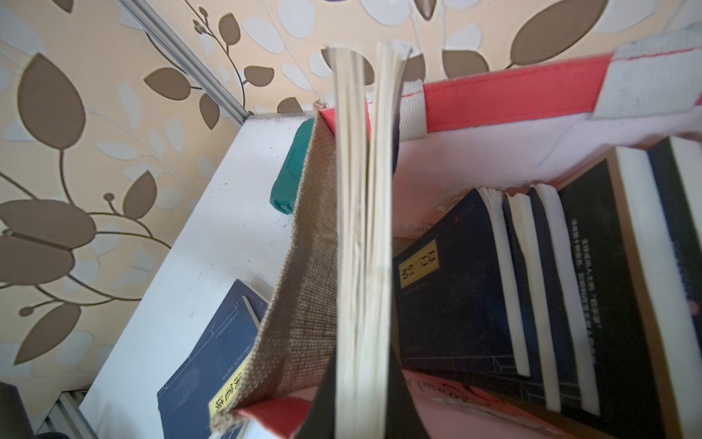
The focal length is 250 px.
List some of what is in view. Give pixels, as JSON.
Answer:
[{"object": "jute wall", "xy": [308, 266]}]

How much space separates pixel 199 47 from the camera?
1.956ft

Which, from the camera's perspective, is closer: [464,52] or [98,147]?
[464,52]

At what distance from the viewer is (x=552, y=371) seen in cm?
14.6

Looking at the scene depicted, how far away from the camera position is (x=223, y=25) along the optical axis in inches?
20.40

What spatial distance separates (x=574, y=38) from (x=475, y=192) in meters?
0.310

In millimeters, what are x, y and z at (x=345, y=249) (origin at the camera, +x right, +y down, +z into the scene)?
(-3, 9, 71)

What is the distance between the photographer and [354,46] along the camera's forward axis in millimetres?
459

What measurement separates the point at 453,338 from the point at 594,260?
0.119m

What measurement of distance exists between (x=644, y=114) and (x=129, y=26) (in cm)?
83.4

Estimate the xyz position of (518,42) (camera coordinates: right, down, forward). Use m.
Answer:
(0.241, -0.240, 0.365)

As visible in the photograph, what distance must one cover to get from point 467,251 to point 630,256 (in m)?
0.103

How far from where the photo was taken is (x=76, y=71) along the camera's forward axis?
0.477m

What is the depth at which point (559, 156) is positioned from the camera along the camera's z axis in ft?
0.563

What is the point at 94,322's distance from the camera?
0.548m

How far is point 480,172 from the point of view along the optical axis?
0.204 meters

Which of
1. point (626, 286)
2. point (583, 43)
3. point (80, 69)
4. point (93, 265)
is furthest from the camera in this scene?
point (93, 265)

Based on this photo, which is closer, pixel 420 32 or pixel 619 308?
pixel 619 308
